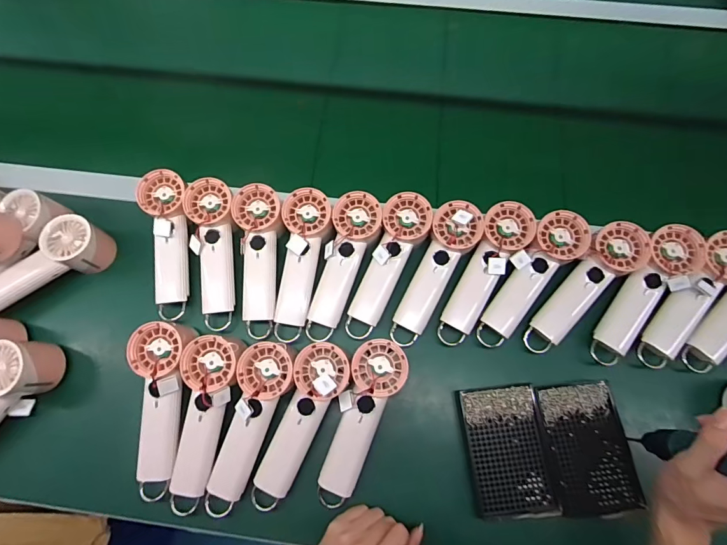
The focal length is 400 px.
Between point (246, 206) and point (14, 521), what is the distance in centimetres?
50.3

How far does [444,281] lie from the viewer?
50.4 cm

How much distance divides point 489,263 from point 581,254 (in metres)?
0.114

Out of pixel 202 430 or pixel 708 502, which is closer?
pixel 708 502

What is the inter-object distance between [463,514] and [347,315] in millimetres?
264

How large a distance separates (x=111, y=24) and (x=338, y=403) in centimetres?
103.1

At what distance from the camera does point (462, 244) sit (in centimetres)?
49.4

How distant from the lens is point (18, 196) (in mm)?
527

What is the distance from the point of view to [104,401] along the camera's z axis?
526 millimetres

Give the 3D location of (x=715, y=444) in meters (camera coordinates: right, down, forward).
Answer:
(0.285, 0.139, 0.320)

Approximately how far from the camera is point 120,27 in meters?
0.920

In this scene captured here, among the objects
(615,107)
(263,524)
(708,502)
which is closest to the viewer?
(708,502)

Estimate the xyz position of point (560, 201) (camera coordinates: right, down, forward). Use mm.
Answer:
(302, -109, 606)

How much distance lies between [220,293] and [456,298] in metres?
0.305

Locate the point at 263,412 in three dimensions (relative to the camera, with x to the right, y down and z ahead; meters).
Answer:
(-0.114, 0.160, 0.450)

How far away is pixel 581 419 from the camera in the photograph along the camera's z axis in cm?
46.1

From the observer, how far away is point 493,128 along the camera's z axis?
24.08 inches

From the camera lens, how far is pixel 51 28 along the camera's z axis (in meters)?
0.953

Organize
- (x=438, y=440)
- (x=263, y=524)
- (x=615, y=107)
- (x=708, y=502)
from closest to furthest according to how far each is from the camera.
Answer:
(x=708, y=502), (x=263, y=524), (x=438, y=440), (x=615, y=107)

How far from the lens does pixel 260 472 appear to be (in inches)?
17.54

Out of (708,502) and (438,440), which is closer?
(708,502)

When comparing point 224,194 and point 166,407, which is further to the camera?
point 224,194

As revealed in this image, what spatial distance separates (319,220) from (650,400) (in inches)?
18.29
